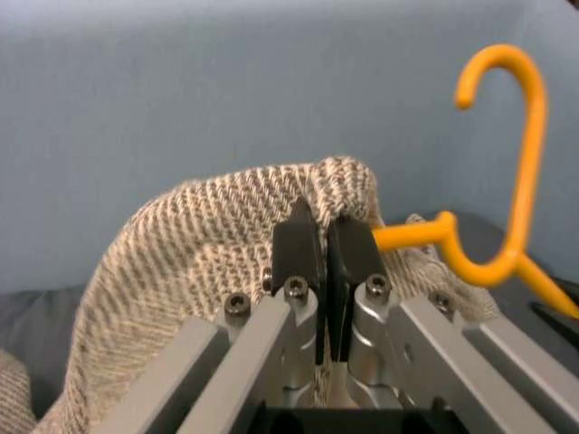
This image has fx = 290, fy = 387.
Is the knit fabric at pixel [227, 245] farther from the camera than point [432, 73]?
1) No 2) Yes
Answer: 1
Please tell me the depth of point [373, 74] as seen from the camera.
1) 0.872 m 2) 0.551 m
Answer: 2
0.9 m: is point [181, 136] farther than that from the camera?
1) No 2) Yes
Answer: 1
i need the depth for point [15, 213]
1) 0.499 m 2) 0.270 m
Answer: 1
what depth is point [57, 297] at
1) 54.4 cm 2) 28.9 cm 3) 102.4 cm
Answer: 1
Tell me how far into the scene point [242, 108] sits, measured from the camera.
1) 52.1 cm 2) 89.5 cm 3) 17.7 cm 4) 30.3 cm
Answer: 1
